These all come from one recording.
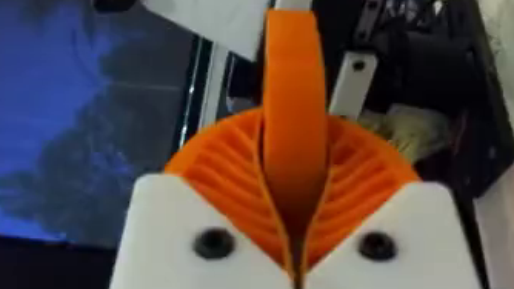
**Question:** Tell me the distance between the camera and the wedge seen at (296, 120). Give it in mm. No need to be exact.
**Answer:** 142 millimetres.

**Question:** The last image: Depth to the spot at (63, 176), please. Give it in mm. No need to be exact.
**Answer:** 2217 millimetres.

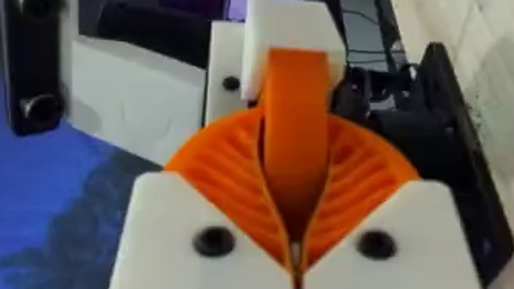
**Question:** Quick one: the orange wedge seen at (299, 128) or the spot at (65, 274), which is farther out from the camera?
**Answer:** The spot at (65, 274).

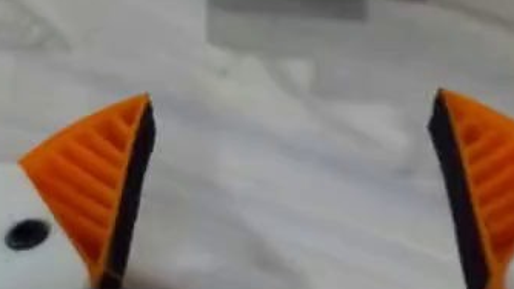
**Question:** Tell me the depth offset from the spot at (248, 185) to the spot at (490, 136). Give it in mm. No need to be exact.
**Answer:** -209 millimetres.

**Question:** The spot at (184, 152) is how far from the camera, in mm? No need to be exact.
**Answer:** 345 millimetres.

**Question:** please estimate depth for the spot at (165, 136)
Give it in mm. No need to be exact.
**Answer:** 341 millimetres.

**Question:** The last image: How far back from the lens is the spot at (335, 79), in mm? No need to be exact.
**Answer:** 297 millimetres.

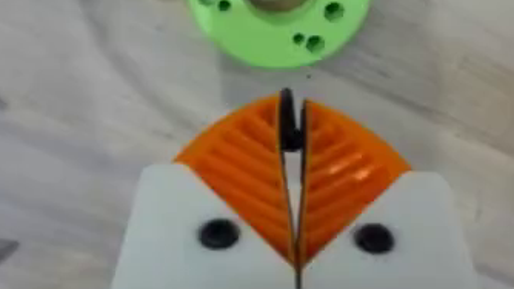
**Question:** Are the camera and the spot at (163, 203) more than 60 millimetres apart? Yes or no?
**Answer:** Yes.

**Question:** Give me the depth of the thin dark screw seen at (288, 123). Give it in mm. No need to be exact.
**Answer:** 186 millimetres.

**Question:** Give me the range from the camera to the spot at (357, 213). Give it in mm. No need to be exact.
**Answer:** 151 millimetres.

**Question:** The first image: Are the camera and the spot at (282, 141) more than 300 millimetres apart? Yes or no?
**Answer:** No.

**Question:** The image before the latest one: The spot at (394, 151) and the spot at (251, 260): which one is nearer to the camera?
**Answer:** The spot at (394, 151).

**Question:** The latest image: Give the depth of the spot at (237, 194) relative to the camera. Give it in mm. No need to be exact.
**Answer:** 165 millimetres.

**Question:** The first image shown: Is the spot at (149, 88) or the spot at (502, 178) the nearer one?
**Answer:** The spot at (502, 178).

